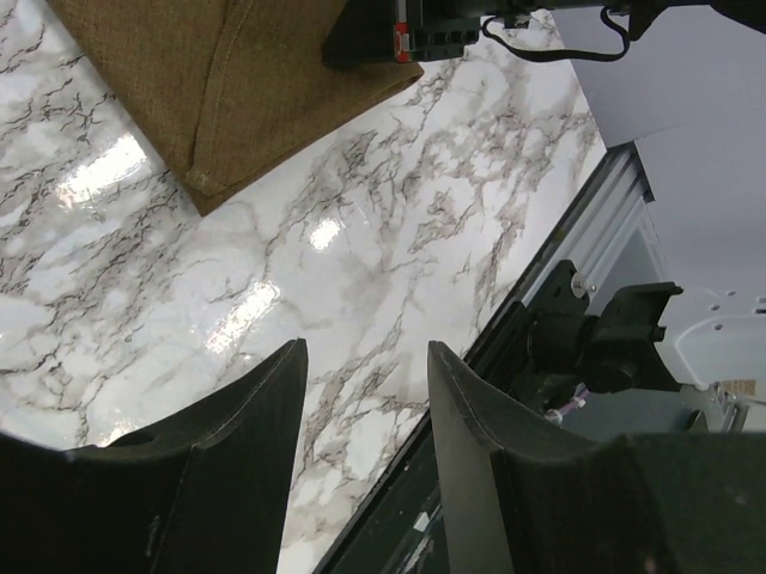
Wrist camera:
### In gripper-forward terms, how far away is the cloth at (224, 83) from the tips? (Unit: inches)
8.1

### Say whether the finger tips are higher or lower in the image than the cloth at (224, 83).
lower

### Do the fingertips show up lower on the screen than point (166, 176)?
yes

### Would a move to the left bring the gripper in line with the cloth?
yes

